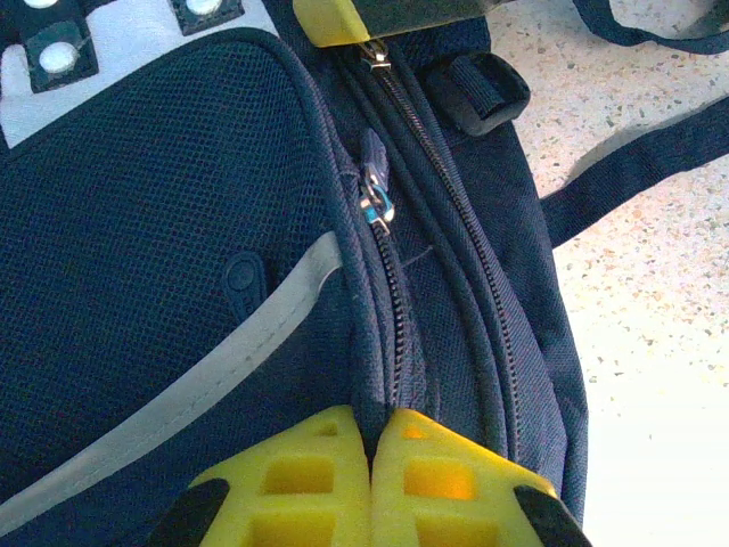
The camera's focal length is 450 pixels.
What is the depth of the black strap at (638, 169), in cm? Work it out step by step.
Real size ~ 2.4 cm
Edges: (626, 145), (648, 187)
Size in pixels = sqrt((648 - 626)**2 + (187 - 145)**2) = 47 px
Distance from the camera = focal length * real size / size in pixels = 450 * 2.4 / 47 = 23.0 cm
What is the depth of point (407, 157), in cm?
14.1
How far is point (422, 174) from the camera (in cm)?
13.7
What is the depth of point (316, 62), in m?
0.15
